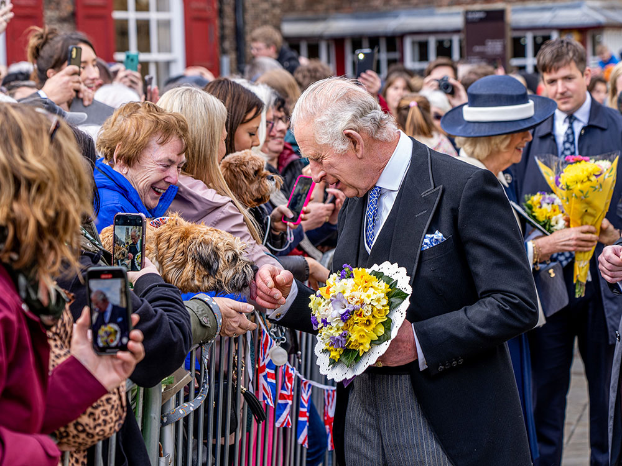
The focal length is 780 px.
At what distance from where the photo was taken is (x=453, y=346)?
259cm

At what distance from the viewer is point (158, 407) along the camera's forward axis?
8.06 ft

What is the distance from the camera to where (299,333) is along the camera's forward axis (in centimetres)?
407

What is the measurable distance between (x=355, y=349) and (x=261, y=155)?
7.71ft

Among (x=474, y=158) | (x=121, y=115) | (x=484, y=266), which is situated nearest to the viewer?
(x=484, y=266)

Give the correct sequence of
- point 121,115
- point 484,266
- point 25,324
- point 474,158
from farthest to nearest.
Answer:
point 474,158, point 121,115, point 484,266, point 25,324

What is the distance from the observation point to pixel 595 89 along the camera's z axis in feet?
33.1

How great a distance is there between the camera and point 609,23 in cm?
2108

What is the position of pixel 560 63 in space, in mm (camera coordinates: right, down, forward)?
(1752, -1192, 5453)

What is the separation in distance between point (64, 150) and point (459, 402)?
162 centimetres

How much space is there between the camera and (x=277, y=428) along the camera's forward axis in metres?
3.75

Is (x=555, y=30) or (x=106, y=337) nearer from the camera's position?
(x=106, y=337)

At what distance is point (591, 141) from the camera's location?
17.1ft

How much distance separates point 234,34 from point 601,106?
1294cm

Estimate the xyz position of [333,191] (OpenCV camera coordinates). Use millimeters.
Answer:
(133, -245, 4531)

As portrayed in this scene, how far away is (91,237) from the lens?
2.35 metres

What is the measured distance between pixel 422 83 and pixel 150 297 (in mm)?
8085

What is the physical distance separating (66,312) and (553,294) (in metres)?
3.40

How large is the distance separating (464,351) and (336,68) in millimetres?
22851

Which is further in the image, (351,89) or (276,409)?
(276,409)

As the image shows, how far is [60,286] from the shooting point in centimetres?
207

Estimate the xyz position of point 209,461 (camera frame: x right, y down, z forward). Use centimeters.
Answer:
(-39, 88, 296)

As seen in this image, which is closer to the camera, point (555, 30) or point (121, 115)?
point (121, 115)
